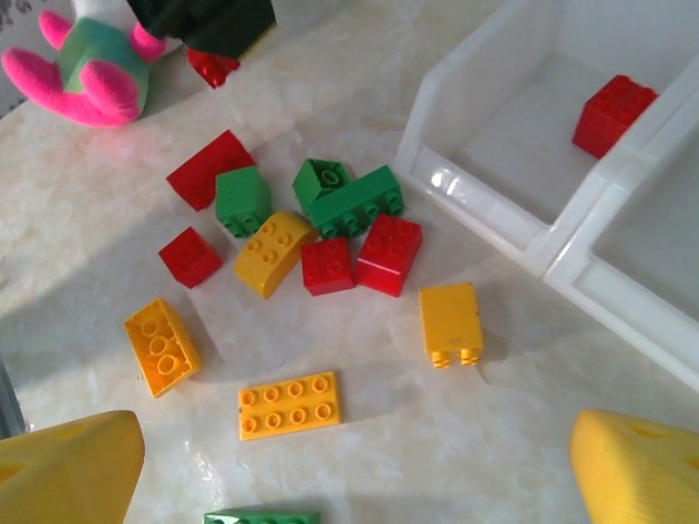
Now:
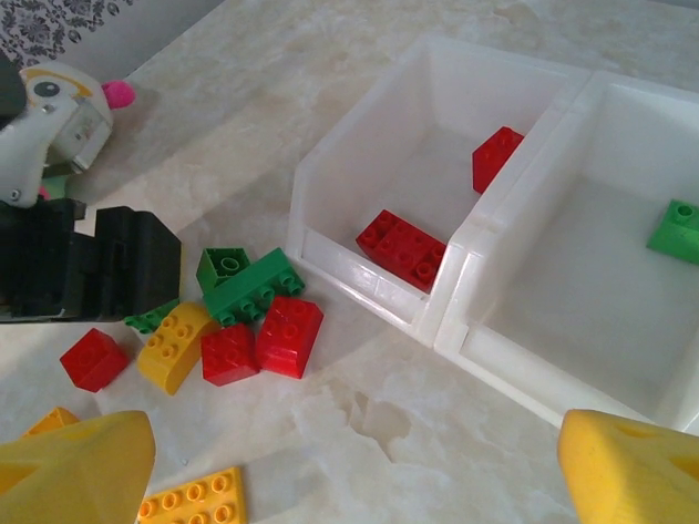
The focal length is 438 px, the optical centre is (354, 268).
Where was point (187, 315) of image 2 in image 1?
[286, 223]
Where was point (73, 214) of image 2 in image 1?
moved
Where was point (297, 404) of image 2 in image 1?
[393, 321]
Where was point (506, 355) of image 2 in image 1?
[630, 294]
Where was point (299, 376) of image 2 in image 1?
[397, 294]
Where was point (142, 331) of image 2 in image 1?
[236, 236]
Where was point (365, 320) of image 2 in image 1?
[465, 248]
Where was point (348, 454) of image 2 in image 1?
[444, 372]
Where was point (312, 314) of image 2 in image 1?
[417, 235]
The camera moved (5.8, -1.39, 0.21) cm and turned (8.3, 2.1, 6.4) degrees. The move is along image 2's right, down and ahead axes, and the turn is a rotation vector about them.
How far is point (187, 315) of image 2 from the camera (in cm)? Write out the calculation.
Same point in image 1: (286, 223)
Lens distortion: small
With the camera's turn undone = (286, 223) rotated by (-8.3, -2.1, -6.4) degrees = (269, 295)
Parallax in x = 269 - 187 = 82 px
Pixels from centre = 269 - 354 = -85 px
Depth = (focal length * move right - pixels from centre * move ahead) / parallax = (438 * 5.8 - (-85) * 0.21) / 82 = (2540.4 - (-17.85)) / 82 = 2558.25 / 82 = 31.2 cm
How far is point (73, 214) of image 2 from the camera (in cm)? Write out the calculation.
Same point in image 1: it moved, so can't triangulate
Depth ~ 21.6 cm
